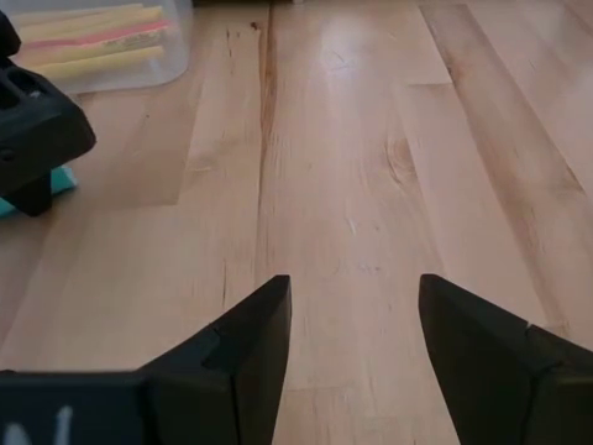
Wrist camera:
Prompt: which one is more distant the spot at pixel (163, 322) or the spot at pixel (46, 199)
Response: The spot at pixel (46, 199).

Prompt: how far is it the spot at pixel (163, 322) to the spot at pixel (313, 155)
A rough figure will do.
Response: Roughly 128 millimetres.

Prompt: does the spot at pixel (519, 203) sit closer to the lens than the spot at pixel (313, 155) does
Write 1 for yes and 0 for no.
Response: 1

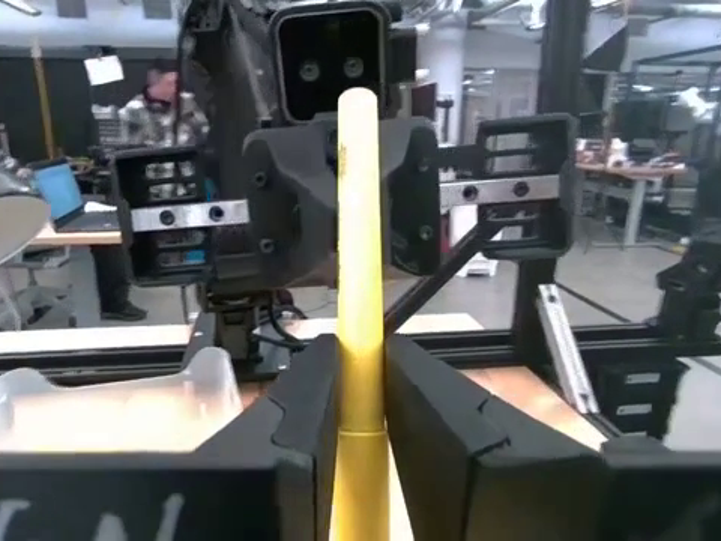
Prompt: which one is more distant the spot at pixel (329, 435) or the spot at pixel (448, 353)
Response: The spot at pixel (448, 353).

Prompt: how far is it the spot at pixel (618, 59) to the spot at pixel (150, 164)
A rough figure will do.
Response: Roughly 5236 millimetres.

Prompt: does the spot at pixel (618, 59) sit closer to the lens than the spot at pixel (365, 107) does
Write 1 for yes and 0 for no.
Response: 0

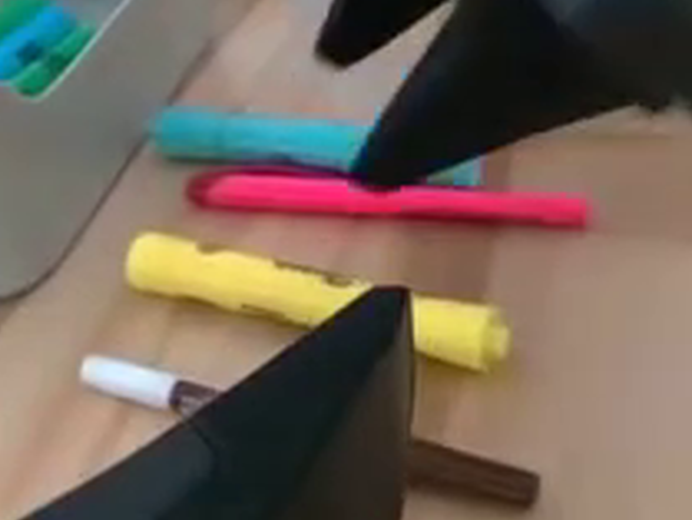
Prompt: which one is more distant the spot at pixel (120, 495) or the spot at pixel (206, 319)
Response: The spot at pixel (206, 319).

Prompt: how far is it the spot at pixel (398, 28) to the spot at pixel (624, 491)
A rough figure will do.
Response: Roughly 147 millimetres.

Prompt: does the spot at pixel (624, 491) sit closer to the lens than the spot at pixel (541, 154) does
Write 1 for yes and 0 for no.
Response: 1

